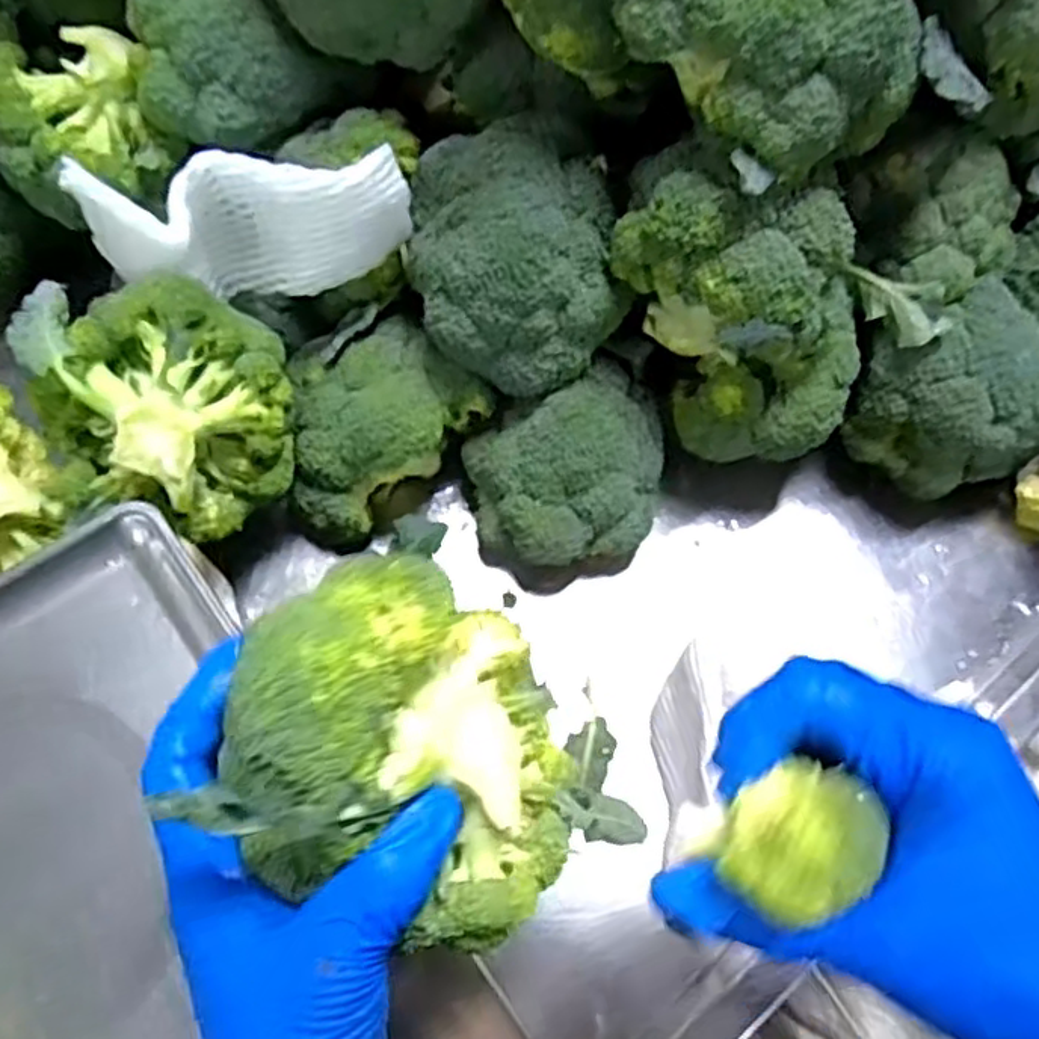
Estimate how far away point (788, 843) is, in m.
0.22
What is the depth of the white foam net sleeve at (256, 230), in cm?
46.5
